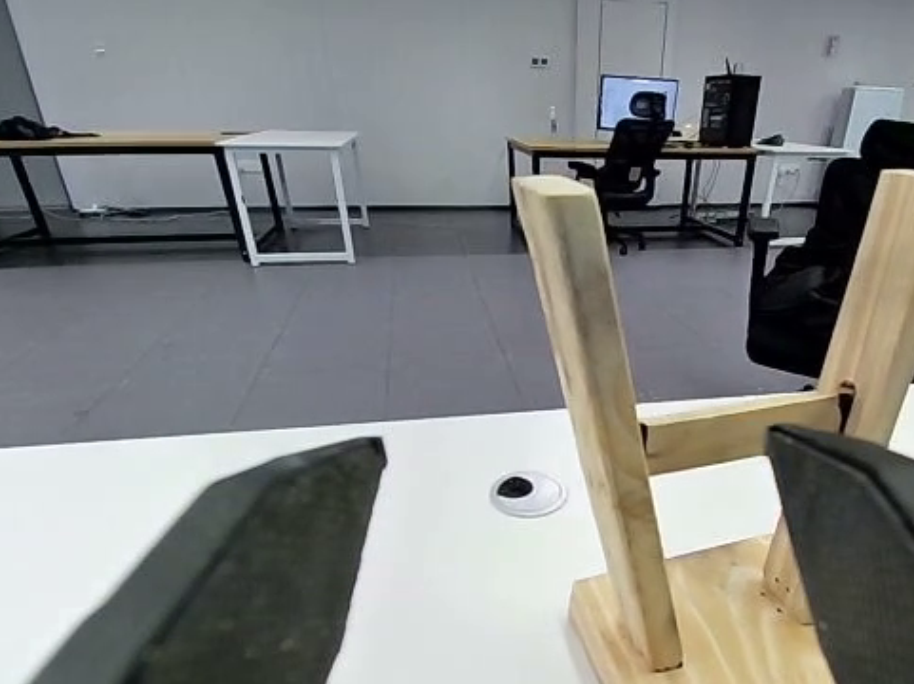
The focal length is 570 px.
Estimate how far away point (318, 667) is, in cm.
7.8
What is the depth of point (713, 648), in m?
0.29
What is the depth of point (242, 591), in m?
0.06
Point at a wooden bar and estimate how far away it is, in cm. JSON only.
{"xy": [724, 434], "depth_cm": 24.9}
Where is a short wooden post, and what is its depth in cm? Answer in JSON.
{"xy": [559, 213], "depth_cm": 18.8}
